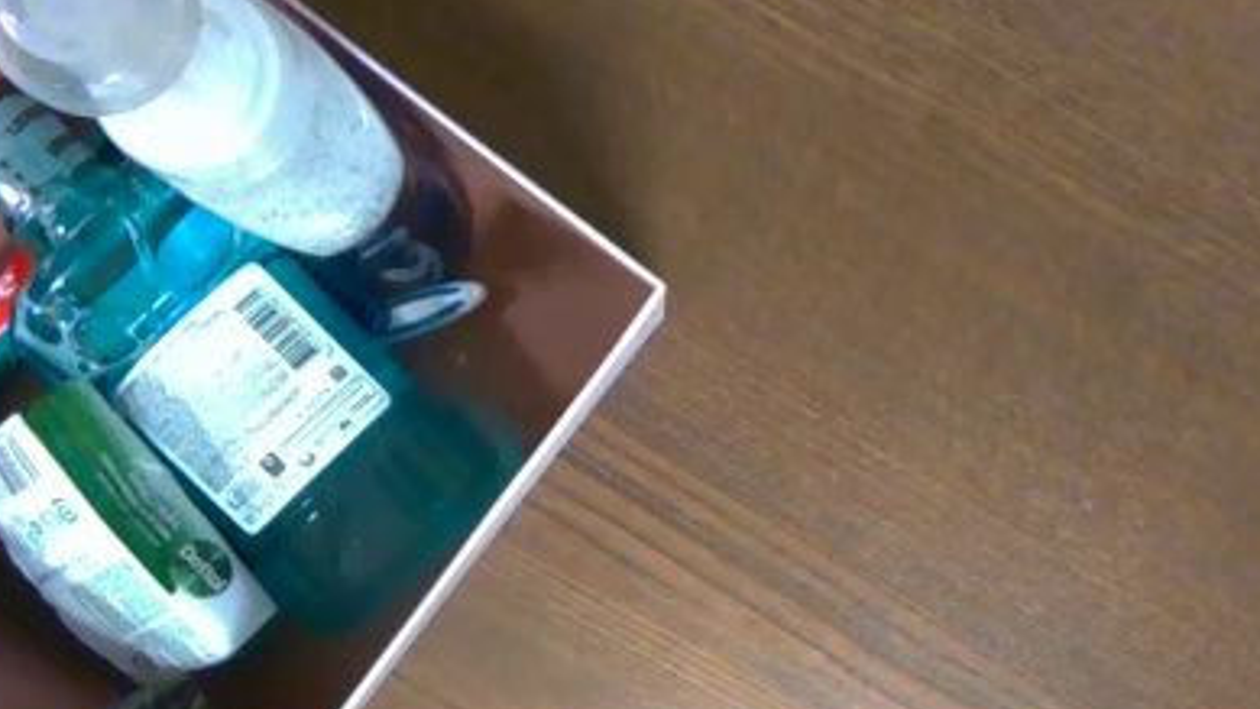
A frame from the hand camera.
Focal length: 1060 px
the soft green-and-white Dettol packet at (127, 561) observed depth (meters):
0.279
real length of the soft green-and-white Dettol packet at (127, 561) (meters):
0.083
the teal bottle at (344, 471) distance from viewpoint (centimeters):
30.1
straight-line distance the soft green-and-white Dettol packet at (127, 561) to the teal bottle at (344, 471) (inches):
2.3
